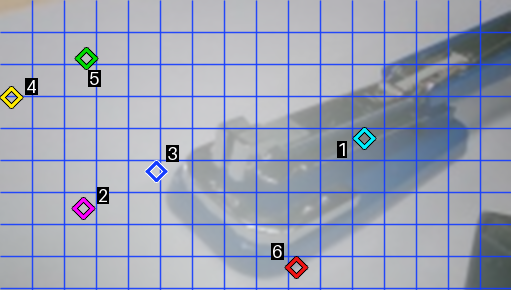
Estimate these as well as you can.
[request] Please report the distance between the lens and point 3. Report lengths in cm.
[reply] 22.2
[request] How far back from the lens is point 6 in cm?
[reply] 19.3
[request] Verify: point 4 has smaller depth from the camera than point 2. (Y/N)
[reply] N
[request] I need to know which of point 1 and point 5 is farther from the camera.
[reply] point 5
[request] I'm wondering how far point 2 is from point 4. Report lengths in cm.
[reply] 8.4
